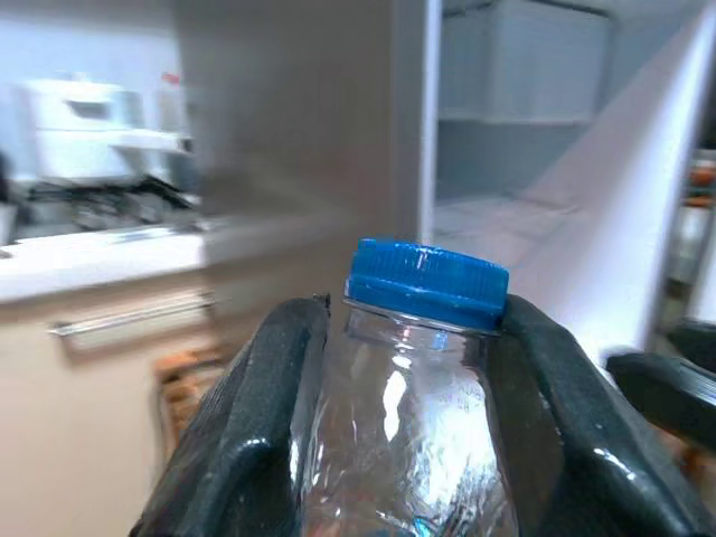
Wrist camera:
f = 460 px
Could you estimate how far the blue cap at (425,281) is from the camera?
Answer:
Roughly 3.3 inches.
How far away from the viewer does the spot at pixel (84,41) sit?
Answer:
33.2 inches, roughly.
camera to the spot at pixel (507,28) distance pls
Answer:
Around 16.2 inches.
What's the distance to the spot at pixel (179,159) from the camera position?
Answer:
The spot at pixel (179,159) sits about 35.6 inches away.
